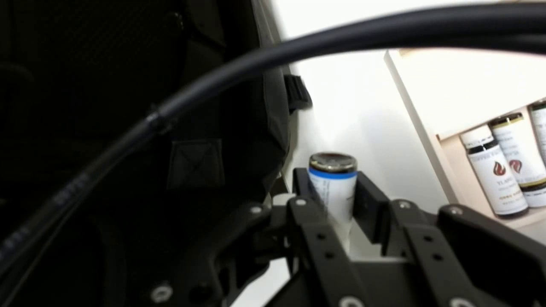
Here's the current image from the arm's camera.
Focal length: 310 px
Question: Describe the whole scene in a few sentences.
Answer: A black gripper holds a small cylindrical item with a white and blue label and a shiny, dark top over a white surface. A black fabric bag with a buckle is on the left, and a pale box holding small bottles with white labels is on the right. A thick black cable curves across the top of the view.

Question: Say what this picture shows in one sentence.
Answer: It shows a close-up view of a black gripper around a small labelled cylinder, with a black bag on one side and a box of little bottles on the other.

Question: What is the depth value of point column 126, row 279? Give it in centimetres. Answer in a sentence.
Answer: The range from the camera to point column 126, row 279 is 15.7 centimetres.

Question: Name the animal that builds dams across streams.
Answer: The beaver

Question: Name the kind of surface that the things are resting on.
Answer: They are on a plain white surface.

Question: Which of these is closer to the viewer: the small bottle at column 334, row 181 or the black backpack at column 127, row 106? Answer in a sentence.
Answer: Of the small bottle at column 334, row 181 and the black backpack at column 127, row 106, the camera is closer to the small bottle.

